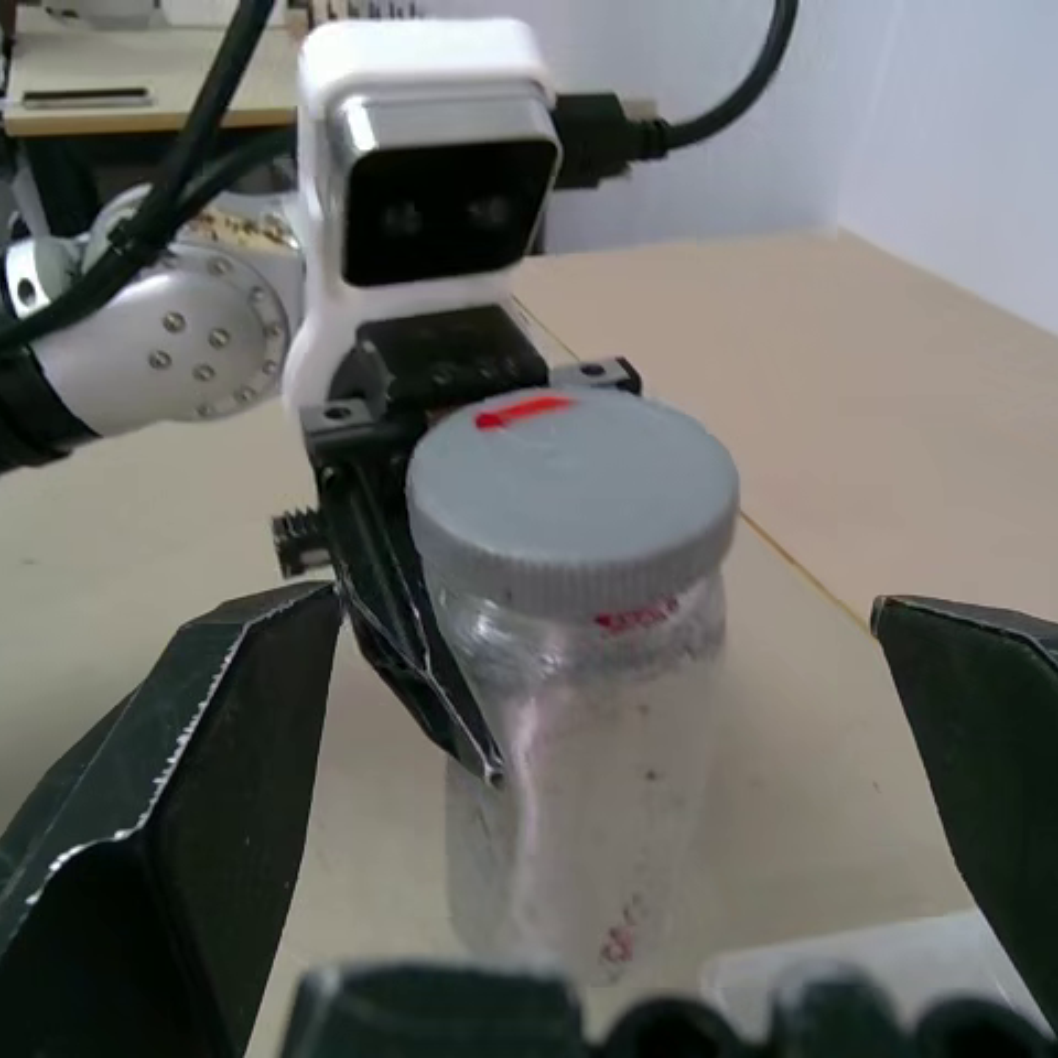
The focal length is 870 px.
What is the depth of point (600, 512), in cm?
11.7
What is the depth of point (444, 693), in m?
0.135
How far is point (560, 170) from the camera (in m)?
0.172
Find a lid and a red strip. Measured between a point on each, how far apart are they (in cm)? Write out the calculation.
Lid: at (558, 501), depth ≈ 11.9 cm
Red strip: at (538, 406), depth ≈ 14.2 cm
Difference in the image plane ≈ 1.6 cm
Depth difference = 14.2 - 11.9 = 2.3 cm
Straight-line distance = sqrt(difference in the image plane^2 + depth difference^2) = sqrt(1.6^2 + 2.3^2) = 2.8 cm
